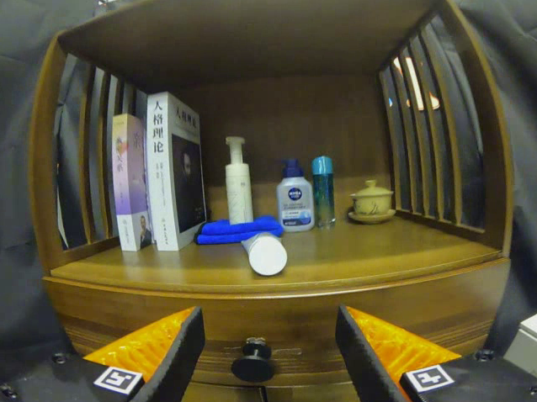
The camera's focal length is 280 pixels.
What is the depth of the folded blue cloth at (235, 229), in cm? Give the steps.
Actual span ~ 13.0 cm
Edges: (200, 233), (282, 226)
Span in the image = sqrt((282 - 200)**2 + (233 - 226)**2) = 82 px
Distance from the camera = focal length * actual span / span in the image = 280 * 13.0 / 82 = 44.4 cm
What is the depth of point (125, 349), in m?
0.090
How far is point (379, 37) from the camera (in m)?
0.371
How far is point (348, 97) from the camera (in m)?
0.561
